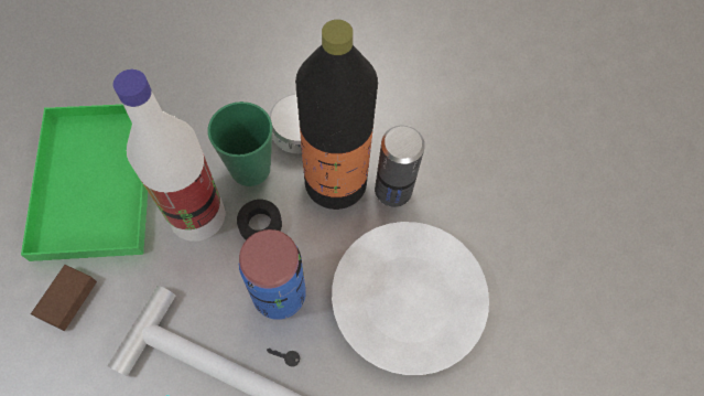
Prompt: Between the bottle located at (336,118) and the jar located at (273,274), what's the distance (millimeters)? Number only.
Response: 177

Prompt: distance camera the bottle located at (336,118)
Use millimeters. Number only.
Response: 628

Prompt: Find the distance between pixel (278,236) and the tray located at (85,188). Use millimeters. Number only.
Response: 340

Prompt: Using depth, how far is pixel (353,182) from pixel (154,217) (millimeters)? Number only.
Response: 278

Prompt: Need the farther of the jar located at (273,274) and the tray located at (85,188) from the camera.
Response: tray

